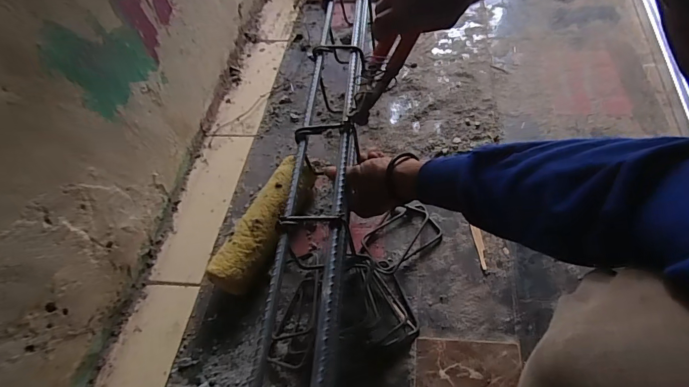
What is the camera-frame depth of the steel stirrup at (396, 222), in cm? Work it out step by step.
Opposite edges: (358, 254), (426, 209)
Actual size across the line of sight ≈ 12.3 cm
Size in the image = √((426 - 358)² + (254 - 209)²) = 82 px
Focal length ≈ 390 px
Distance from the camera = focal length · actual size / size in the image = 390 · 12.3 / 82 = 58.5 cm
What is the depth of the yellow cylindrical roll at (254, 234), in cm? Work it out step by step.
Opposite edges: (307, 167), (219, 289)
Actual size across the line of sight ≈ 23.0 cm
Size in the image = √((307 - 219)² + (289 - 167)²) = 150 px
Distance from the camera = focal length · actual size / size in the image = 390 · 23.0 / 150 = 59.8 cm
